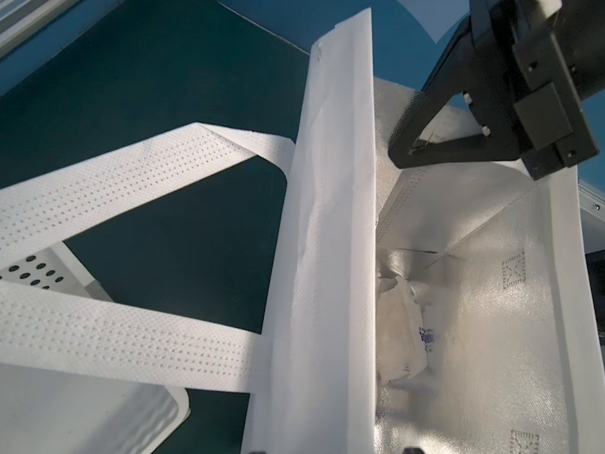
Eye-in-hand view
Of the surface at <256, 433> and the surface at <206, 6>, the camera is farther from the surface at <206, 6>.
The segment joining the surface at <110, 341> and the surface at <206, 6> has a length of 613 millimeters.
The distance separating the surface at <509, 57> and the surface at <554, 15> is roughly 21 millimeters.
In this image, the depth of the surface at <68, 337> is roughly 117 millimeters.
The surface at <554, 15> appears at a camera distance of 132 millimeters.
